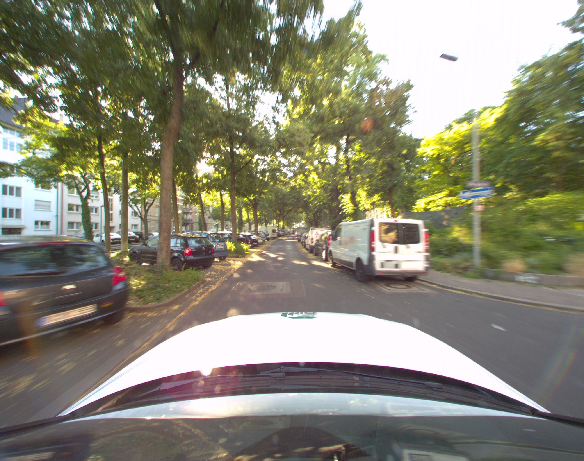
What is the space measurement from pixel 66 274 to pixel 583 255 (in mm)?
11160

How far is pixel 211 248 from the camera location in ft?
29.8

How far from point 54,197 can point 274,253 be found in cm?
3741

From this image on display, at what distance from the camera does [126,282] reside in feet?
11.8

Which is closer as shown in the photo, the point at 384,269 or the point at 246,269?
the point at 384,269

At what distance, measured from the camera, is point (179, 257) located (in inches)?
317

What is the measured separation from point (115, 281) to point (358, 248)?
594 centimetres

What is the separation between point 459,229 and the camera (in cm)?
1013

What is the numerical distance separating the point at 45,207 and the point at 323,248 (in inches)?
1641

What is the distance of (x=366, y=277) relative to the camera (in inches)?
258

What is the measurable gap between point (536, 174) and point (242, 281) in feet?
65.2

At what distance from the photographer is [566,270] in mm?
6004

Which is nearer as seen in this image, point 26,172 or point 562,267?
point 562,267

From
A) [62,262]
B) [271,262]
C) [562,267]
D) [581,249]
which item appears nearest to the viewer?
[62,262]

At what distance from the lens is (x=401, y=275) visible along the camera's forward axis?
20.1 feet

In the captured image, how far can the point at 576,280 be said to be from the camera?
223 inches

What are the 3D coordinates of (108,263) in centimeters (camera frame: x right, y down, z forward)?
(-311, 57, 363)

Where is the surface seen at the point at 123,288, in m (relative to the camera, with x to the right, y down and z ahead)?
(-2.81, 0.95, 3.55)

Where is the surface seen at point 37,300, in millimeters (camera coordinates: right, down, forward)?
(-3174, 861, 2686)

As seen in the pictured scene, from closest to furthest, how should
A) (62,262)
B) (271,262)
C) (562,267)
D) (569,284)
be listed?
(62,262) < (569,284) < (562,267) < (271,262)

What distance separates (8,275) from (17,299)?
30 centimetres

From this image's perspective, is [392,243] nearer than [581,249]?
Yes

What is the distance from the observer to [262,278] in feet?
24.9
